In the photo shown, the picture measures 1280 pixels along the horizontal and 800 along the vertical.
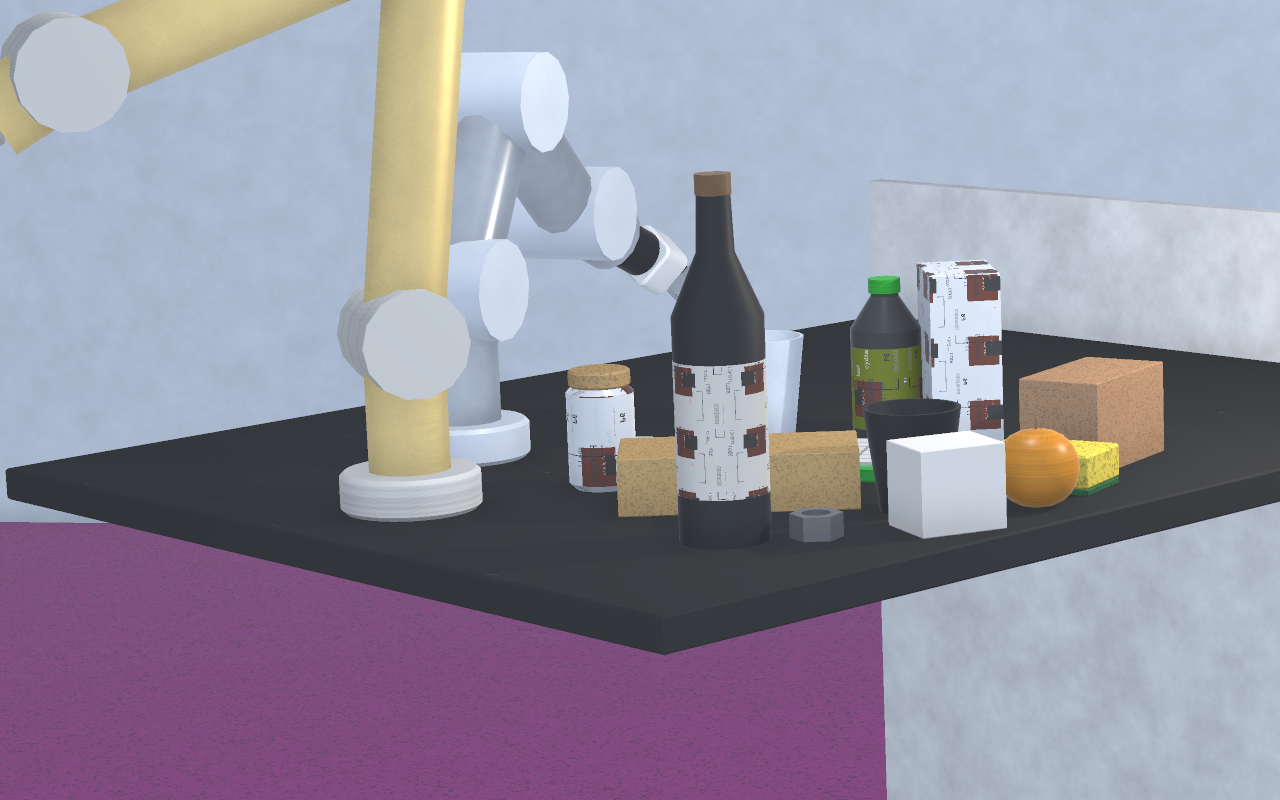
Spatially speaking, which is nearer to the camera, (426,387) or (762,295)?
(426,387)

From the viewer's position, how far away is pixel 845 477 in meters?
2.960

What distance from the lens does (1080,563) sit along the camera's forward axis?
12.693 ft

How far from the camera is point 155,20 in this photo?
9.424 ft

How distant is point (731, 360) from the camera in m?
2.805

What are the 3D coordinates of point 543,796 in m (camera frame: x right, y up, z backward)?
(-0.119, -0.487, -4.306)

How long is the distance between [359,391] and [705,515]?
3152mm

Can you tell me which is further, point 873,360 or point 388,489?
point 873,360

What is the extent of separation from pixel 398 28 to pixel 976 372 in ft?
2.076

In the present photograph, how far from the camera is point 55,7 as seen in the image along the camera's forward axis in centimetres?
594.5

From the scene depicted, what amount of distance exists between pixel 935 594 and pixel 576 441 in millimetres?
1066

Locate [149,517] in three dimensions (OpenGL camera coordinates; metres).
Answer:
(-0.438, -0.105, -3.132)

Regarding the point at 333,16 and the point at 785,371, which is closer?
the point at 785,371

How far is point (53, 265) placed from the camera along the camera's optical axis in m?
6.029

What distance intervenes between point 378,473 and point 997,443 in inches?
21.38

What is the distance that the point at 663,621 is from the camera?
2.607m

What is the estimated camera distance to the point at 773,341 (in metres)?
3.296
